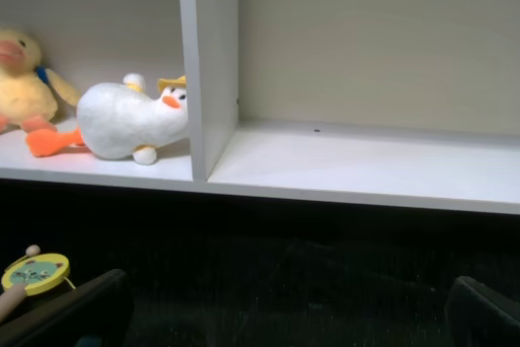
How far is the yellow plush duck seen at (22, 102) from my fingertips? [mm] 431 mm
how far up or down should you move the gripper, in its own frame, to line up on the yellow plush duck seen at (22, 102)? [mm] down: 31 mm
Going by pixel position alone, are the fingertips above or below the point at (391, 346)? above
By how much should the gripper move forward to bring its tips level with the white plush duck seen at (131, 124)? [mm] 224 mm
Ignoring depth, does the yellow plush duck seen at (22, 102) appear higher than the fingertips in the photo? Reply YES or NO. YES
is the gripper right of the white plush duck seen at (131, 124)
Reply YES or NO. YES
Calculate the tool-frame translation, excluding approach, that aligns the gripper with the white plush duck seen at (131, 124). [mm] left: 155 mm; down: 31 mm
